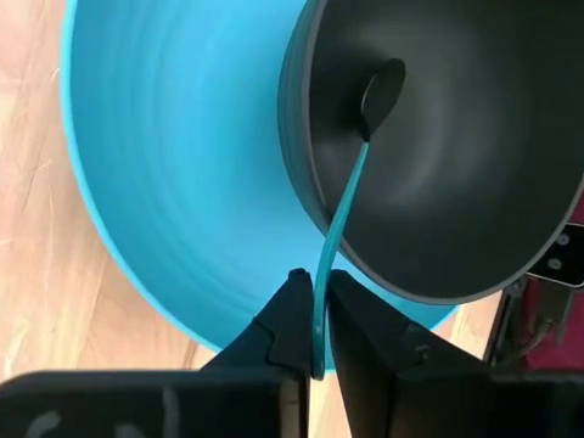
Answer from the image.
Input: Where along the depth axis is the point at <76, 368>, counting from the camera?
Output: approx. 6.7 inches
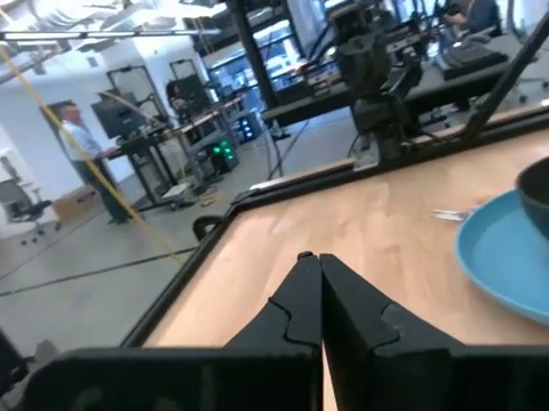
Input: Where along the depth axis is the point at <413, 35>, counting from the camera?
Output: approx. 21.1 inches
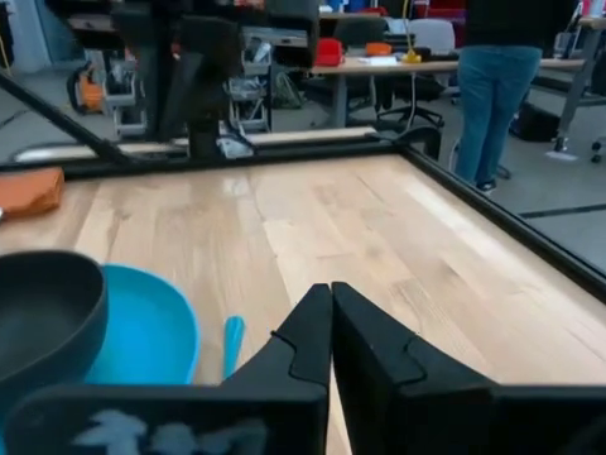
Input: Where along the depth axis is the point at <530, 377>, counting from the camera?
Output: approx. 13.1 inches
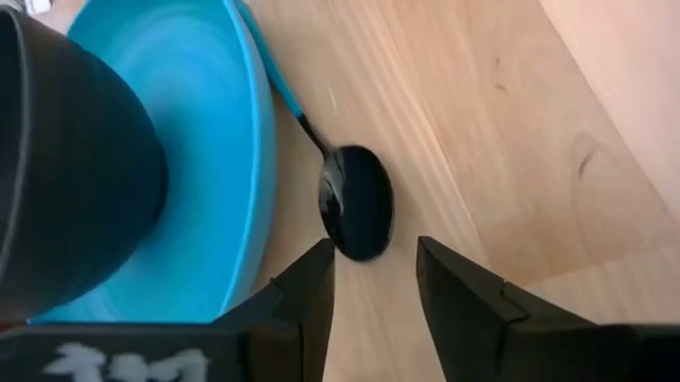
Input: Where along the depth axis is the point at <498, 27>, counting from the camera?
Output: approx. 4.7 inches
